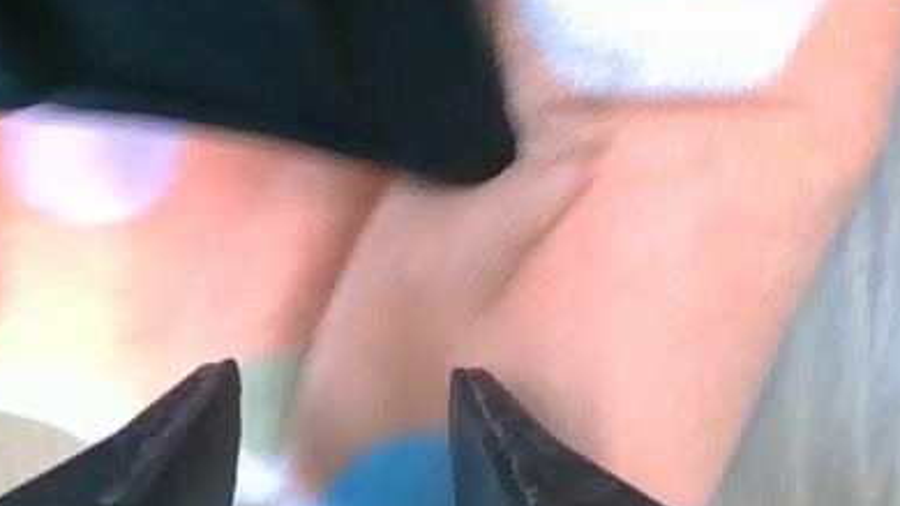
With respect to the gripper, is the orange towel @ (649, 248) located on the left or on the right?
right
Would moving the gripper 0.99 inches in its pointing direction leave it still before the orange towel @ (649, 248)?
no
